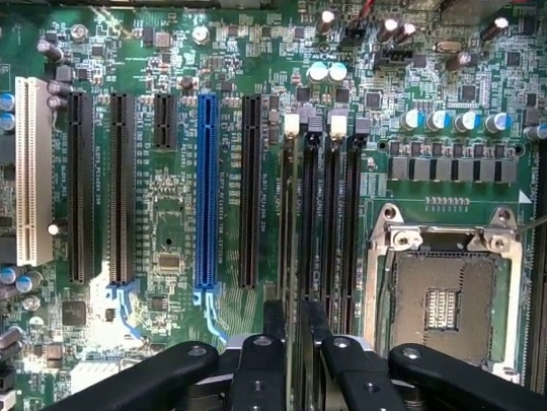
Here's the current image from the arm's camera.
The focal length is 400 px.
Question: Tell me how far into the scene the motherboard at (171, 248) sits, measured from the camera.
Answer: 19.7 cm from the camera.

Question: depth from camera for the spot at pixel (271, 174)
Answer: The spot at pixel (271, 174) sits about 19.5 cm away.

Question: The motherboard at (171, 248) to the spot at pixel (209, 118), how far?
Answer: Roughly 6.6 cm in a straight line.

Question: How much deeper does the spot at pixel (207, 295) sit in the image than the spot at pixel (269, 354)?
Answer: Approximately 8.0 cm.

